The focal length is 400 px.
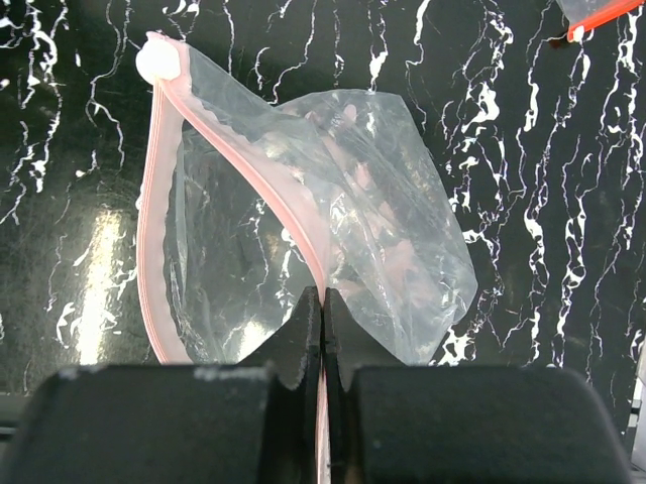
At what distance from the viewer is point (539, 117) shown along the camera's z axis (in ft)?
1.39

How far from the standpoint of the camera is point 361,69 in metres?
0.38

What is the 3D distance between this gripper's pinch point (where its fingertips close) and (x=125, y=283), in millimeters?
266

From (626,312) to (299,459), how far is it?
535mm

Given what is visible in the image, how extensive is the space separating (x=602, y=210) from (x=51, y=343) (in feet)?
1.89

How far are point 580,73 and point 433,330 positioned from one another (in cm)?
32.8

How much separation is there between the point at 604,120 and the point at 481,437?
1.750 feet

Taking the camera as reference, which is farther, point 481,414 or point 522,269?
point 522,269

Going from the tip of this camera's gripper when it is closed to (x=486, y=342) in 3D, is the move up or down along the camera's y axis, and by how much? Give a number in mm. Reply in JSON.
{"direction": "down", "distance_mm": 84}

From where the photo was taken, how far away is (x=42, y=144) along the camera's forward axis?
0.33 meters

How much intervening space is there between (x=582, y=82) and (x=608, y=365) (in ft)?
1.07

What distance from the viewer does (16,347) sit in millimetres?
333

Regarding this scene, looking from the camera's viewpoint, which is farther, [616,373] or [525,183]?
[616,373]

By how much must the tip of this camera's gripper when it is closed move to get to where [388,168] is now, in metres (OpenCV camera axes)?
(0.067, -0.103, 0.276)

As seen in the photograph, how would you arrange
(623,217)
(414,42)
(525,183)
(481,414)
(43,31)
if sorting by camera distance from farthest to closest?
1. (623,217)
2. (525,183)
3. (414,42)
4. (43,31)
5. (481,414)

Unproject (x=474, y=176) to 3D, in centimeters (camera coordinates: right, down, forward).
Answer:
(15.4, -7.3, 41.2)

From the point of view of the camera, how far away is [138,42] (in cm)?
34.2

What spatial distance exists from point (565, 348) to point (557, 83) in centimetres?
29.6

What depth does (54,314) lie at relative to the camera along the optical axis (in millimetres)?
338

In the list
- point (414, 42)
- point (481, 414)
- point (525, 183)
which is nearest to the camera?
point (481, 414)

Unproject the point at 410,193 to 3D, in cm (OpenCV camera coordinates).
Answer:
(9.0, -5.7, 42.6)

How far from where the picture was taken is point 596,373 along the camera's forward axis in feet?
1.49

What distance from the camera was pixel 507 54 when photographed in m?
0.41

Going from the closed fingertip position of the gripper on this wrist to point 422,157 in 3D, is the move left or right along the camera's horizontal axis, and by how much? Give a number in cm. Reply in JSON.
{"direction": "right", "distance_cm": 9.9}

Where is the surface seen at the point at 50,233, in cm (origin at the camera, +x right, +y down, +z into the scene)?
(-23.6, -1.1, 33.4)

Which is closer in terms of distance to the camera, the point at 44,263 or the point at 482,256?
the point at 44,263

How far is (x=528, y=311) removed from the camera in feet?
1.42
